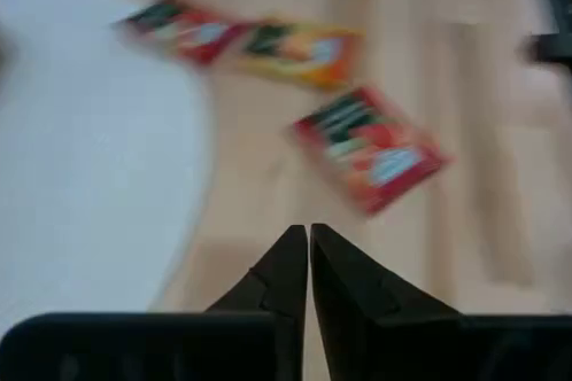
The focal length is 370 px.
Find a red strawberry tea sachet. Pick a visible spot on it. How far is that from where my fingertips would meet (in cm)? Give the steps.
Where the fingertips would meet: pixel (312, 242), depth ≈ 11.0 cm
Red strawberry tea sachet: pixel (380, 155), depth ≈ 23.5 cm
Forward = object depth − fingertip depth = 23.5 − 11.0 = 12.5 cm
Right of the fingertips ≈ 5.5 cm
Down from the fingertips ≈ -3.3 cm
Total distance = √(forward² + right² + down²) = √(12.5² + 5.5² + (-3.3)²) = 14.0 cm
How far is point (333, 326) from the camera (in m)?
0.079
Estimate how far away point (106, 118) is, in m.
0.239
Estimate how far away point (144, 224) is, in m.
0.204
